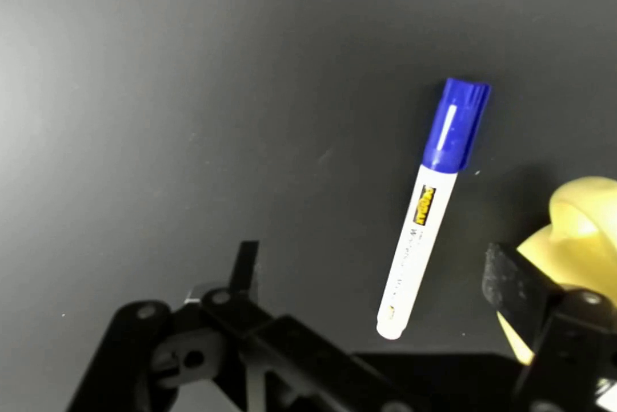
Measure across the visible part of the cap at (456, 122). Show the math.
Physical size ≈ 3.7 cm
Edge pixels: (441, 172), (469, 82)
Apparent size = √((469 - 441)² + (172 - 82)²) = 94 px
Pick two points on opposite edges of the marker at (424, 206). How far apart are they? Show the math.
Physical size ≈ 1.6 cm
Edge pixels: (410, 202), (444, 213)
Apparent size = √((444 - 410)² + (213 - 202)²) = 36 px
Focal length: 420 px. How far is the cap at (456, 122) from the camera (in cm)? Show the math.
Distance from the camera = focal length × physical size / apparent size = 420 × 3.7 / 94 = 16.5 cm
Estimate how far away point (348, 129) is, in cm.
18.7
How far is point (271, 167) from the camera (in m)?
0.20
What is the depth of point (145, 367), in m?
0.09
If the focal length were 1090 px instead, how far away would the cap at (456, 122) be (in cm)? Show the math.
Distance from the camera = focal length × physical size / apparent size = 1090 × 3.7 / 94 = 42.9 cm
